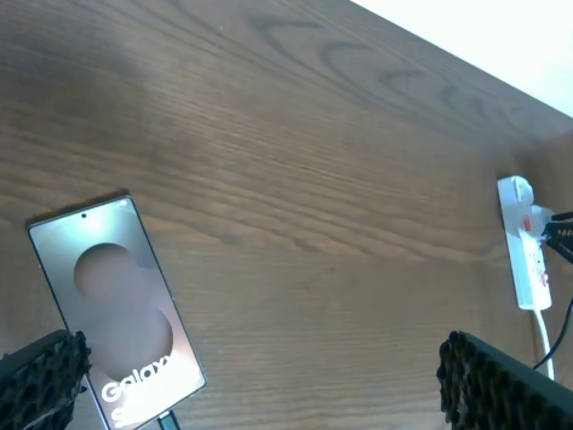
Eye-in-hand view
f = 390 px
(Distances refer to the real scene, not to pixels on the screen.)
distance from point 239,254 to point 411,219? A rough figure will do.

25 cm.

Which is closest to the camera between point 33,127 and point 411,219?

Point 33,127.

Find which of point 536,131 and point 307,195 lies farther from the camera.

Point 536,131.

